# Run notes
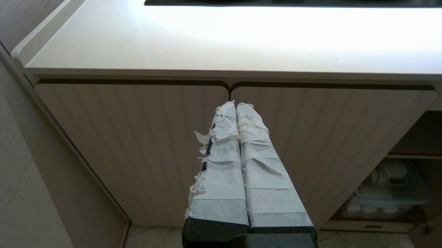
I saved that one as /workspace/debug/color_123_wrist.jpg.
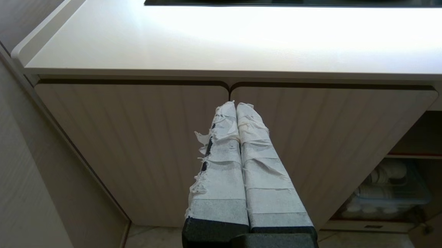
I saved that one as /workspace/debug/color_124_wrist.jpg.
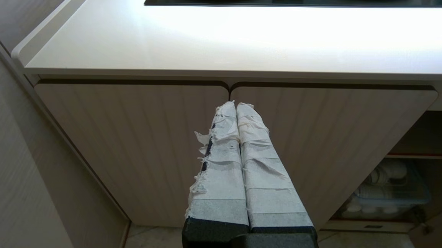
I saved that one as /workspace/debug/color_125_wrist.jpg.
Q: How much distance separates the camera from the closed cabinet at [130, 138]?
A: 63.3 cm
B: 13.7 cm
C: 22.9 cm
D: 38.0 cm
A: A: 63.3 cm
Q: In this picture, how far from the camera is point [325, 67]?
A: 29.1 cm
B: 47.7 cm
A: B: 47.7 cm
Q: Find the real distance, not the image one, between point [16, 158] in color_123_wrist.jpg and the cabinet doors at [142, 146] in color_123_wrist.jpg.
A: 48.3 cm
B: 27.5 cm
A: B: 27.5 cm
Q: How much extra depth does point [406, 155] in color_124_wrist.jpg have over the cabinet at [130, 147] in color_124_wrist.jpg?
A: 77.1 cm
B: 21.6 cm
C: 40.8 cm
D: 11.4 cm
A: B: 21.6 cm
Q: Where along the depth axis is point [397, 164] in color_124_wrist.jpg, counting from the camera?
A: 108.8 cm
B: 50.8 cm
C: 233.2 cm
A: A: 108.8 cm
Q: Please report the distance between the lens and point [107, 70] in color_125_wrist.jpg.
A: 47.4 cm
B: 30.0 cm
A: A: 47.4 cm
